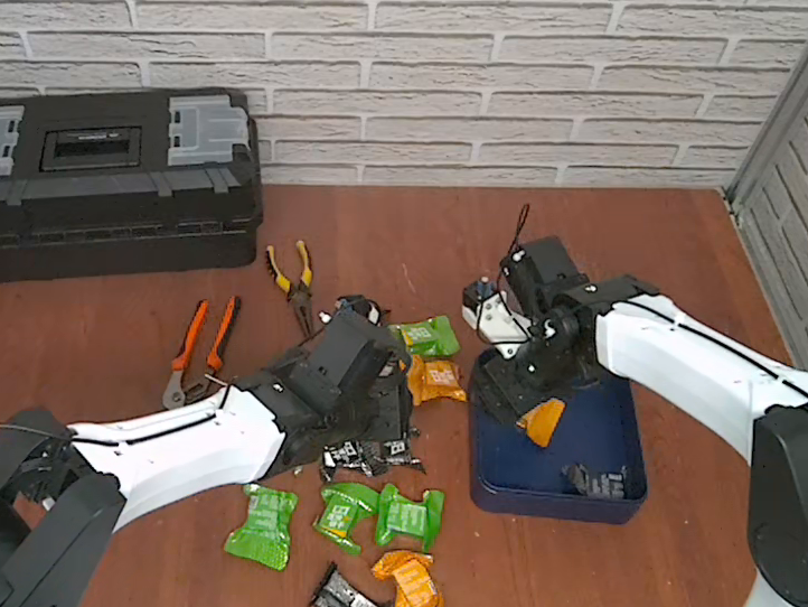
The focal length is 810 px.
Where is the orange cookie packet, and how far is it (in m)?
(415, 593), 0.843 m
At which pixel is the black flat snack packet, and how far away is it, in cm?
(345, 605), 83.3 cm
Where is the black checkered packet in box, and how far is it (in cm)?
(609, 485), 91.1 cm
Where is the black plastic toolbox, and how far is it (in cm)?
(73, 184), 99.4 cm
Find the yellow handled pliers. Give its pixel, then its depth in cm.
(308, 271), 111.6 cm
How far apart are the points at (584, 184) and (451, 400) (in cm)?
46.2
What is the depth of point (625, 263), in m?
1.149
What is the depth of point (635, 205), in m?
1.233
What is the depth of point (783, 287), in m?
1.176
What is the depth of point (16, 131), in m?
1.042
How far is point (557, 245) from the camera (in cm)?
78.1
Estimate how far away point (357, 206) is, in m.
1.228
